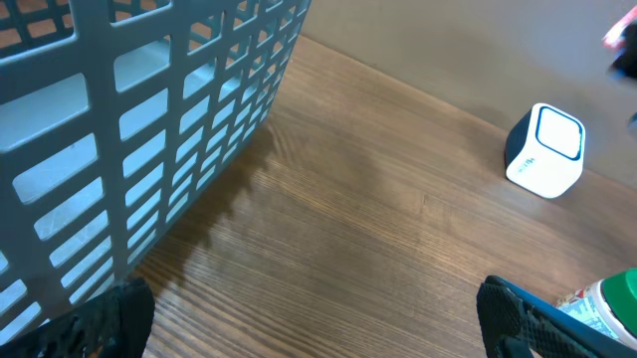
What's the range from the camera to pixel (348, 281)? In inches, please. 12 in
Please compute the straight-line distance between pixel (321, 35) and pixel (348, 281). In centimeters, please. 48 cm
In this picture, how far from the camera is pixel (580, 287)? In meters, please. 0.38 m
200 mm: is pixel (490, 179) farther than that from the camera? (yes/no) yes
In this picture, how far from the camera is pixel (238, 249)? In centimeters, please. 29 cm
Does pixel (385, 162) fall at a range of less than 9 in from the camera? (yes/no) no
